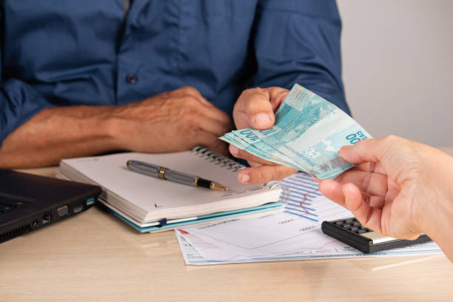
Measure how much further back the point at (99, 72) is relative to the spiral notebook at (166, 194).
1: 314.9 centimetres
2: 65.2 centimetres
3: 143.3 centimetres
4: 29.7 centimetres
4
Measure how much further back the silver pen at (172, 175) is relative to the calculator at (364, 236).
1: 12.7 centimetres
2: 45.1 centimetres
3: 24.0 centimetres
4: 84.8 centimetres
1
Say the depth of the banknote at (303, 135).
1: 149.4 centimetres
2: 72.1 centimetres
2
